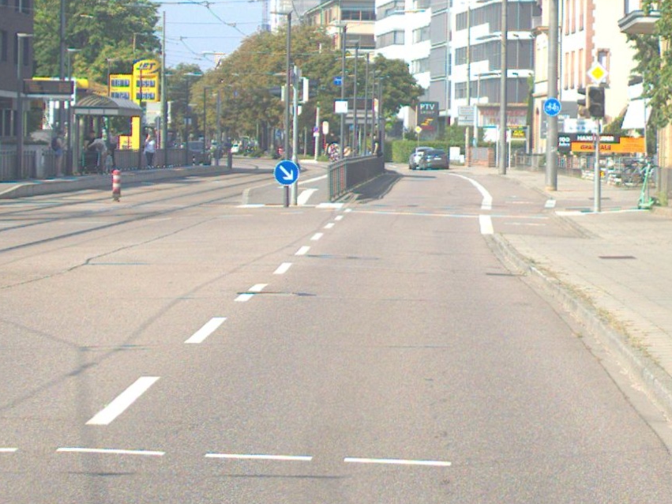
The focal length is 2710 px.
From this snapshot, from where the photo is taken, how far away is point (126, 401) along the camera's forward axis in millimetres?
15577

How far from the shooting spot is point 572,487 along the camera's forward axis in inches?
484

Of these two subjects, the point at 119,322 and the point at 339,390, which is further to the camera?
the point at 119,322

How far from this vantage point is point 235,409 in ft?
50.4

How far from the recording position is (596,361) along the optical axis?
19.6m

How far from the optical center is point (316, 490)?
467 inches

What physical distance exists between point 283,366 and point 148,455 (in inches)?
216

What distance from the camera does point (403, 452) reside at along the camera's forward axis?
13.4 meters

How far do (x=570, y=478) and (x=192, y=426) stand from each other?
2.41m

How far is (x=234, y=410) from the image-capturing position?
15298mm

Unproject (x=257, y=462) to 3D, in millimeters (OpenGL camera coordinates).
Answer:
(-368, -982, -12787)

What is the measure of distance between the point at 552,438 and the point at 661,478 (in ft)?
5.47

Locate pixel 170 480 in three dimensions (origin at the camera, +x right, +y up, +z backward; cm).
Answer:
(-74, -101, -1209)

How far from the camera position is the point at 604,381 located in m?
18.0

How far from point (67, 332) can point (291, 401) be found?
5637 mm

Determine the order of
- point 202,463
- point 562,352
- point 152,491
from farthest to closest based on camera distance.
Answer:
1. point 562,352
2. point 202,463
3. point 152,491

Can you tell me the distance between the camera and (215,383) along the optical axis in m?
16.9

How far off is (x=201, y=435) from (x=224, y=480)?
1.81 metres

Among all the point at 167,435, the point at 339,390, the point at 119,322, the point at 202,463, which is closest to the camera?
the point at 202,463

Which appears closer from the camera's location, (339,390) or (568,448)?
(568,448)

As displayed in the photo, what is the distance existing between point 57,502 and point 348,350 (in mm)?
8780

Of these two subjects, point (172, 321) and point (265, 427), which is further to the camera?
point (172, 321)

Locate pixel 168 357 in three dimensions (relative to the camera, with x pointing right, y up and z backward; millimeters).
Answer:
(-1160, -726, -18820)
